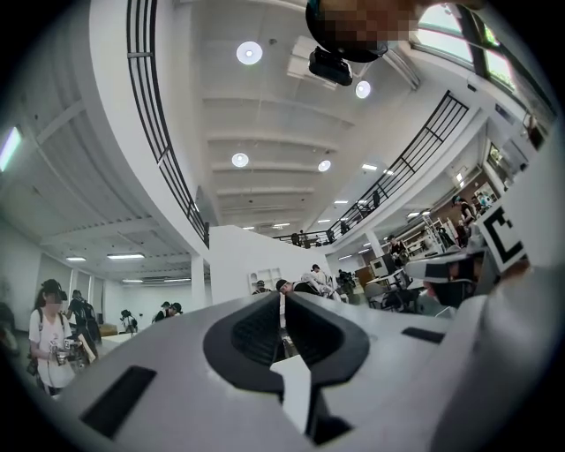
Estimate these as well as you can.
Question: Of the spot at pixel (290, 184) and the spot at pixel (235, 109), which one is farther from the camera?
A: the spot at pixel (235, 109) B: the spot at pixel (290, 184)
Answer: B

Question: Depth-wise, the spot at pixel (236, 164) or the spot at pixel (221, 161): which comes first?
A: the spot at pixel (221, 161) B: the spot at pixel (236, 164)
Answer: B

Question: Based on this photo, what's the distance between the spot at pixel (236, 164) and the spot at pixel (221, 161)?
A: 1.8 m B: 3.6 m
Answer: A

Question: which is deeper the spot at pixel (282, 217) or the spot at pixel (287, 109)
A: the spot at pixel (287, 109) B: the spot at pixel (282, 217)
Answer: B

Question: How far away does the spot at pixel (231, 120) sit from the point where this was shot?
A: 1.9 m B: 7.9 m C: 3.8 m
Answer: C

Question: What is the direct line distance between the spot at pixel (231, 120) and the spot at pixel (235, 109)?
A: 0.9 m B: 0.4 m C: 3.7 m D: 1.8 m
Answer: B

